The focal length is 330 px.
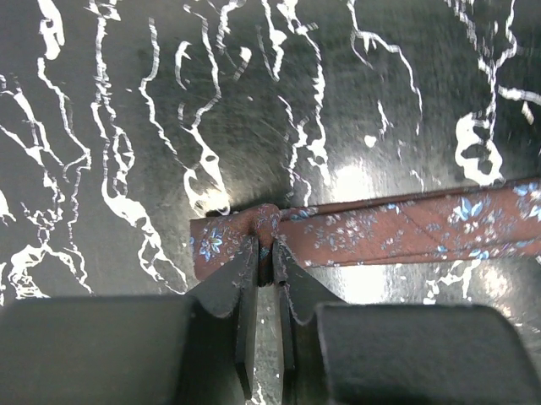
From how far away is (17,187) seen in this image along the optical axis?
0.215 meters

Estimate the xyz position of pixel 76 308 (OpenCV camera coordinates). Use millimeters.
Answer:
(-20, 10, 33)

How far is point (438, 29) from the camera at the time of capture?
18.7 cm

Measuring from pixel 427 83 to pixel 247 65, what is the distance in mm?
106

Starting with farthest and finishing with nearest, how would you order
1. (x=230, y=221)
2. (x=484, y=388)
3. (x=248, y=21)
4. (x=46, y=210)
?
1. (x=46, y=210)
2. (x=248, y=21)
3. (x=230, y=221)
4. (x=484, y=388)

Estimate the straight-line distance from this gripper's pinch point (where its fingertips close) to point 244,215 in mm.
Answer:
28

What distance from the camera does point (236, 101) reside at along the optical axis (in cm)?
19.9

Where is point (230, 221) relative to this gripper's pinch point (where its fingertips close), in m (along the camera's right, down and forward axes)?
(-0.020, -0.011, 0.024)

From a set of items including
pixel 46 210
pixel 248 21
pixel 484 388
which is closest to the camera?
pixel 484 388

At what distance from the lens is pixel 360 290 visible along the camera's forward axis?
207mm

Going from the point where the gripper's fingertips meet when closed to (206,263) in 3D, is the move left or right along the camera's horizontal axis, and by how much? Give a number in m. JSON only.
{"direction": "left", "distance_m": 0.033}

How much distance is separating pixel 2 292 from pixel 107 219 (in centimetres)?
9.4

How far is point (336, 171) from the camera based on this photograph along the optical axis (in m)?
0.199

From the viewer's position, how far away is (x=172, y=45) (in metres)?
0.198

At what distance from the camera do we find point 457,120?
0.191m

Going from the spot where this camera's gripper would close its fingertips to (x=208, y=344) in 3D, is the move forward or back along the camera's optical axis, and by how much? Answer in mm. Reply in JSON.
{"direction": "back", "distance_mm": 97}

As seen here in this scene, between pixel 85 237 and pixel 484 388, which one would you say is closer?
pixel 484 388

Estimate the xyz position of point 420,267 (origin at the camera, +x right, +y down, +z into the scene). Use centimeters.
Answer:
(9.2, 3.8, 20.2)

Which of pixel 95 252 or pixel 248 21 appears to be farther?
pixel 95 252

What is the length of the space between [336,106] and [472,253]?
0.118m

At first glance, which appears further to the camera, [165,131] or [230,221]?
[165,131]

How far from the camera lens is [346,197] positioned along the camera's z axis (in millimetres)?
201

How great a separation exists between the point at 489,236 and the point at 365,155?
8.4cm

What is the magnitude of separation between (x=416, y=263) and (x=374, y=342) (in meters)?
0.184

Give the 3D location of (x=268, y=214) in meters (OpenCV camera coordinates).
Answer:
(-0.002, 0.005, 0.164)

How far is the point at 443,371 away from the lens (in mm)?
30
